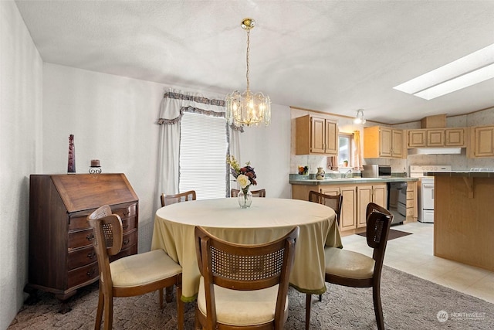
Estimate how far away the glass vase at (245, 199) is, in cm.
226.4
